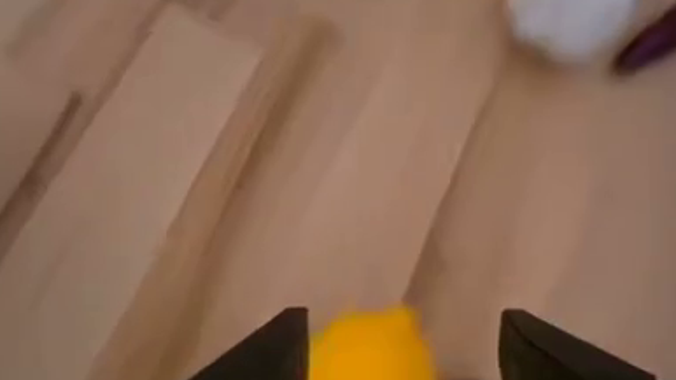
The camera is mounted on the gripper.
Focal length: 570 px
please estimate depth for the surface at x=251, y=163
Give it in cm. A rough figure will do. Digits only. 22
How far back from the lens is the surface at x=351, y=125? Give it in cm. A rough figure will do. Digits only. 24
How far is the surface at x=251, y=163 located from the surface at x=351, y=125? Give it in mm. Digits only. 44
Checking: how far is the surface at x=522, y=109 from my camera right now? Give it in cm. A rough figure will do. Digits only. 26
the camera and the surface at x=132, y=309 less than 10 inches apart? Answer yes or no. Yes
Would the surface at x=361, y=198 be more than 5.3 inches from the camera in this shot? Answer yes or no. Yes
